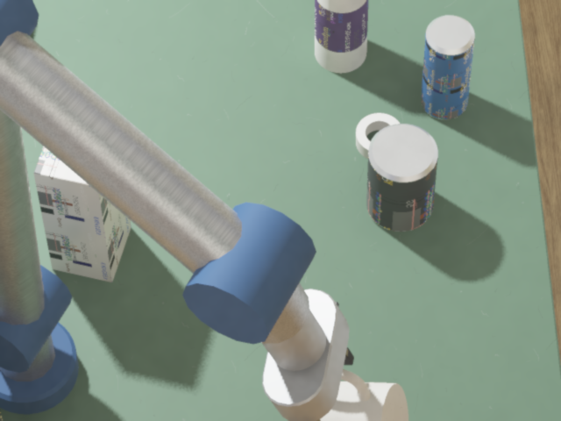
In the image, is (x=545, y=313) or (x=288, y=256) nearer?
(x=288, y=256)

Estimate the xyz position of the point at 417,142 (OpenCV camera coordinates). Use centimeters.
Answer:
(14.6, -7.2, 241.5)

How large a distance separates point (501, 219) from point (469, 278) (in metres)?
0.083

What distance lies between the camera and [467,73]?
8.192 ft

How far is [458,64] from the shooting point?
8.096 ft

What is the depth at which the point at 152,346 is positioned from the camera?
241.5 centimetres

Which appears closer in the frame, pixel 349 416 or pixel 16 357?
pixel 349 416

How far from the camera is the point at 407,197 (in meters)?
2.422

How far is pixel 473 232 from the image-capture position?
2.484 meters

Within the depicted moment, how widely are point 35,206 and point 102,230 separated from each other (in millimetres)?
170

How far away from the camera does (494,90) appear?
2582mm

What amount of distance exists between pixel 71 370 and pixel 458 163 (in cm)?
49.9

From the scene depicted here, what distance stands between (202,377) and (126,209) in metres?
0.562

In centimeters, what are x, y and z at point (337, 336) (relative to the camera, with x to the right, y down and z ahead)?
(5.1, 11.1, 200.3)

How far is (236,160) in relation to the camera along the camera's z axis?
8.321ft

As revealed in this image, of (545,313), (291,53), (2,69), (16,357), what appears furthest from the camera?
(291,53)

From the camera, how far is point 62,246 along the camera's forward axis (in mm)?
2416
